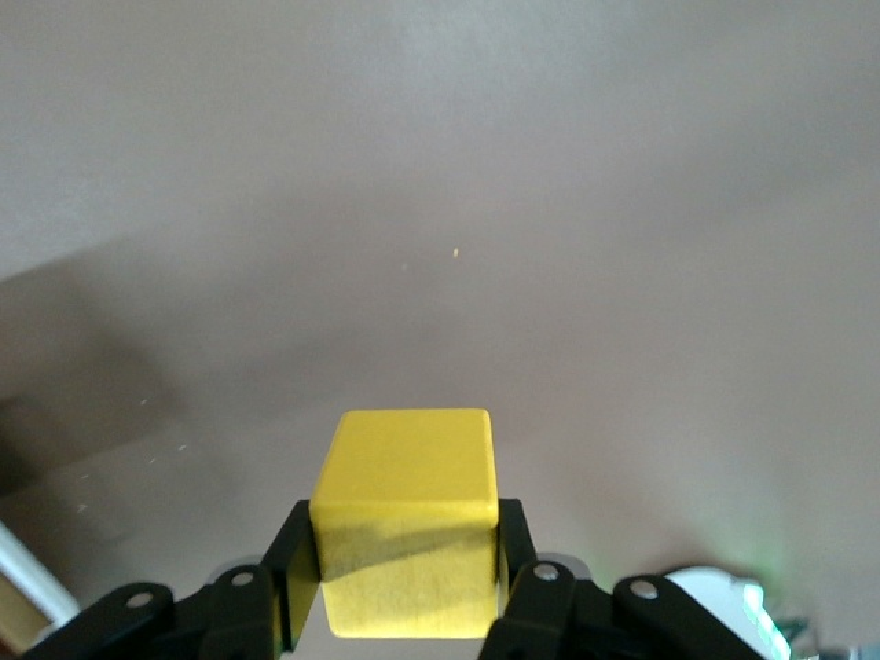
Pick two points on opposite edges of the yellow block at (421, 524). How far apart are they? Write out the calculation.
True span ≈ 4.9 cm
Opposite edges: (312, 526), (499, 523)
Span in the image = √((499 - 312)² + (526 - 523)²) = 187 px
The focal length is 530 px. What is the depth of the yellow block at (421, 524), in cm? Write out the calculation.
Distance = focal length · true span / span in the image = 530 · 4.9 / 187 = 13.9 cm
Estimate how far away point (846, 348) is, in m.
0.53
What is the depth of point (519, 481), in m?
0.55
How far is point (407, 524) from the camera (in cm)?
13.6
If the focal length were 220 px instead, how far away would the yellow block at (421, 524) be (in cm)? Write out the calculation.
Distance = focal length · true span / span in the image = 220 · 4.9 / 187 = 5.8 cm
